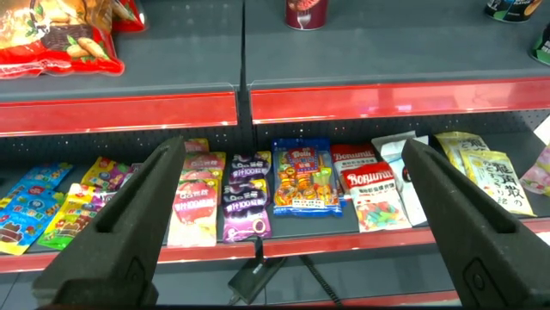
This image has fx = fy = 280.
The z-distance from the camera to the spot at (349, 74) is 323 mm.
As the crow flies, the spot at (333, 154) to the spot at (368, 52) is 399 mm.
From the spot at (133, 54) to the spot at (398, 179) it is 589 mm.
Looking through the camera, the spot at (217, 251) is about 602 mm away.
